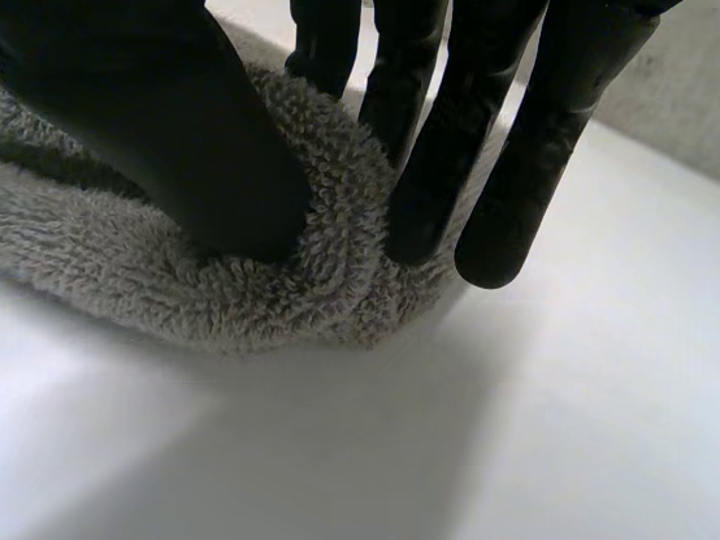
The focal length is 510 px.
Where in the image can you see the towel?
[79,254]

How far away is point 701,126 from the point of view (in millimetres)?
575

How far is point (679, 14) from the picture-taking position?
0.556 meters

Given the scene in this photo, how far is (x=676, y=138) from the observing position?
1.940 feet

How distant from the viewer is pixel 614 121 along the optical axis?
24.41 inches
